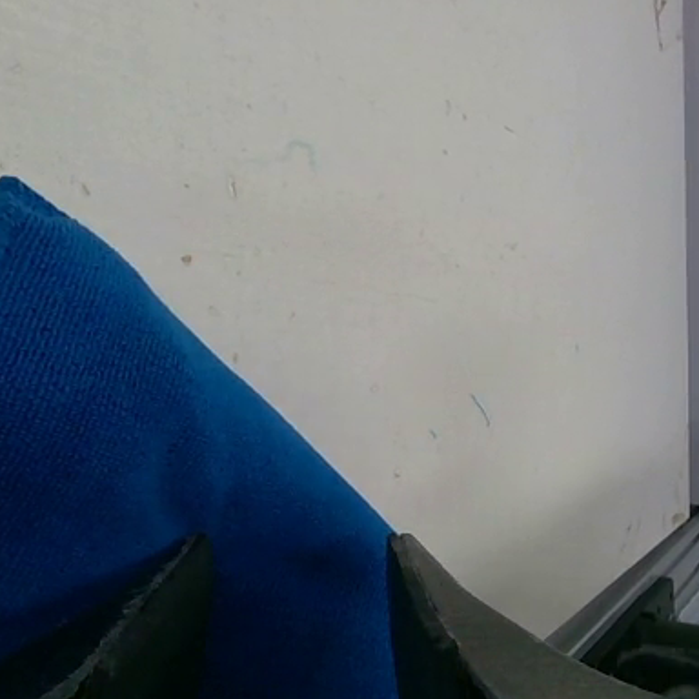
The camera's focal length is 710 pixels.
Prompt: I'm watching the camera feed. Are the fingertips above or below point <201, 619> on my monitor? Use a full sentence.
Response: In the image, the fingertips are above point <201, 619>.

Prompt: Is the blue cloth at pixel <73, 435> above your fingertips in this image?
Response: Yes.

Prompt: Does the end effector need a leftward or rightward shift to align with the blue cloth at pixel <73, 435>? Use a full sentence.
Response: To grasp the blue cloth at pixel <73, 435>, the jaws have to slide left.

